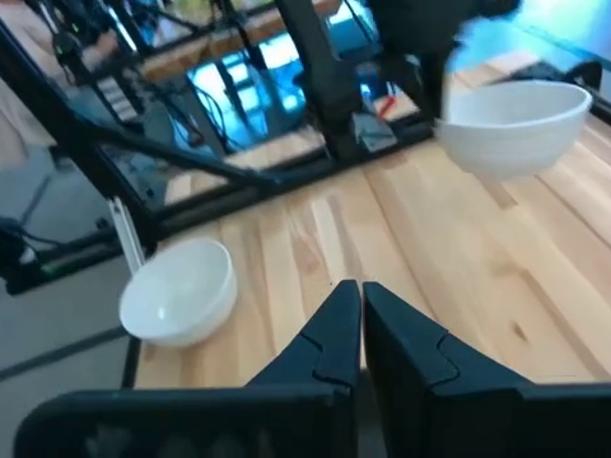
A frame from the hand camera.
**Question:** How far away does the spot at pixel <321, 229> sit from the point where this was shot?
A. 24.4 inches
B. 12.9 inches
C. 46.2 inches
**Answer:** A.

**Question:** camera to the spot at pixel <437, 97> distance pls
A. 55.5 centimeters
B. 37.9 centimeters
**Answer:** B.

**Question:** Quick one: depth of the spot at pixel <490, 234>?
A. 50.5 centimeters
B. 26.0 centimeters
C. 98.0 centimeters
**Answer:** A.

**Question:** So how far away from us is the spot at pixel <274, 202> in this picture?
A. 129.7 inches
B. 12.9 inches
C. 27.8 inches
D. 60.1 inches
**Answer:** C.

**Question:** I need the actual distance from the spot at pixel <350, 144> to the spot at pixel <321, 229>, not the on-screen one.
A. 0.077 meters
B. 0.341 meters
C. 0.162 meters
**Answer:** C.

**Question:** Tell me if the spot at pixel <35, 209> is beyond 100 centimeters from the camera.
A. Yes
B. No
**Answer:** A.

